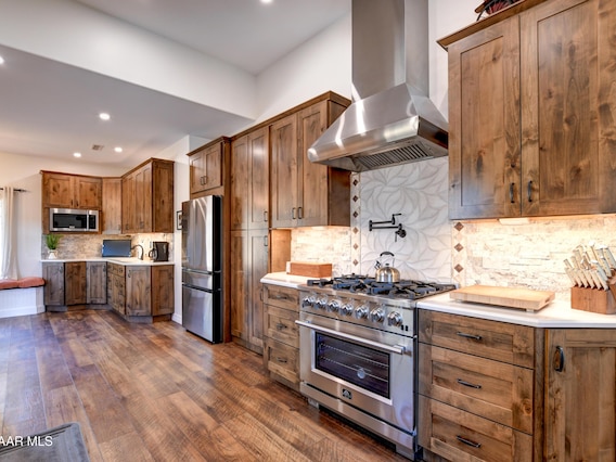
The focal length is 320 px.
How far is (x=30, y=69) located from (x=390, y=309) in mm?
3728

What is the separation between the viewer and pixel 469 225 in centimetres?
236

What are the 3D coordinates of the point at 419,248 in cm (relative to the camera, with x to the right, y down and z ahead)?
(88, 14, 261)

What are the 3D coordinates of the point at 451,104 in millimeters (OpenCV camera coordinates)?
(906, -800, 2092)

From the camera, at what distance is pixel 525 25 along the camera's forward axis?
1825 millimetres

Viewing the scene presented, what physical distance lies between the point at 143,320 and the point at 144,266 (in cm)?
85

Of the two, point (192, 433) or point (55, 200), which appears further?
point (55, 200)

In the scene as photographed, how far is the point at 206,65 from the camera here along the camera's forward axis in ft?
12.5

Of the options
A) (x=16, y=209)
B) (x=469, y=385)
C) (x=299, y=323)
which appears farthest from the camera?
(x=16, y=209)

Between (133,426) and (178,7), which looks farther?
(178,7)

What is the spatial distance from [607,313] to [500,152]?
95 centimetres

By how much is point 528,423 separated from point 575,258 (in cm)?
86

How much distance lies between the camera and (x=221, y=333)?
395cm

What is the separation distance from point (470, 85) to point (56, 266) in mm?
6885

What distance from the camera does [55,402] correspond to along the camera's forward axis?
249cm

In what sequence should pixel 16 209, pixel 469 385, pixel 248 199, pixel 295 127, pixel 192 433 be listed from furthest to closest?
pixel 16 209, pixel 248 199, pixel 295 127, pixel 192 433, pixel 469 385

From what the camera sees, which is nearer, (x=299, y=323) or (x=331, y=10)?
(x=299, y=323)

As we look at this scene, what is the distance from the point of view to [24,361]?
3.34 metres

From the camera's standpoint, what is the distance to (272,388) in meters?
2.79

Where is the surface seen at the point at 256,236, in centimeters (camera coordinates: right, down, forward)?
(-59, 7, 364)

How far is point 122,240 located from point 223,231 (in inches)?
158

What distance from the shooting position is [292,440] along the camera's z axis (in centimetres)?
207

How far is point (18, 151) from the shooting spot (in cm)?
562
